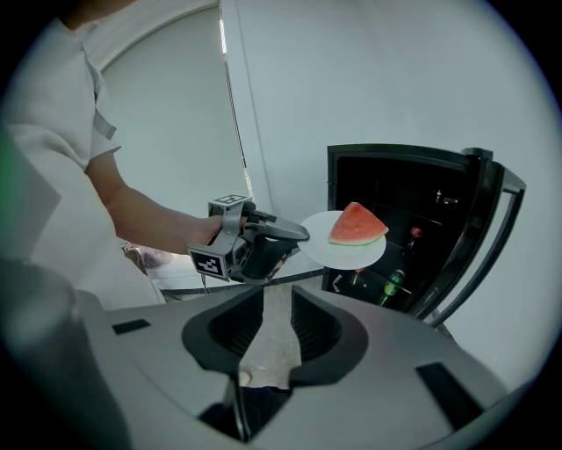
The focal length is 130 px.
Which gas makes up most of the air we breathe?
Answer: Nitrogen
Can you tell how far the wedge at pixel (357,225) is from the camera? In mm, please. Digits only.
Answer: 193
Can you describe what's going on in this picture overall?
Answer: A person in a white short-sleeved top is using a hand-held gripper device to hold a white plate with a slice of watermelon on it. Beside the plate is an open black fridge with a few bottles or similar items inside. The view is wide and rounded, with dark corners and the camera's own gripper at the bottom.
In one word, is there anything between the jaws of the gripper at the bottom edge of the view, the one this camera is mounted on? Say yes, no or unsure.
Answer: Unsure
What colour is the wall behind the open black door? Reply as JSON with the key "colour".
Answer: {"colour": "white"}
